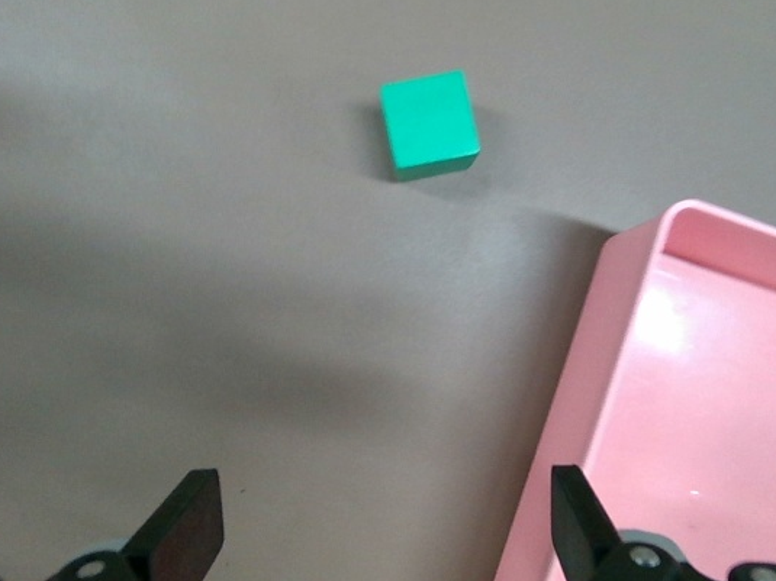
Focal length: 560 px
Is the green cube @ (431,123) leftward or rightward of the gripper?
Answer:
right
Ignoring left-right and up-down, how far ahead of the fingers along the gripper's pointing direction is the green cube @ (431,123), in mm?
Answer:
around 167 mm
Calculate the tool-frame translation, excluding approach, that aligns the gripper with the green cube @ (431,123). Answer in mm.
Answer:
right 17 mm, up 125 mm
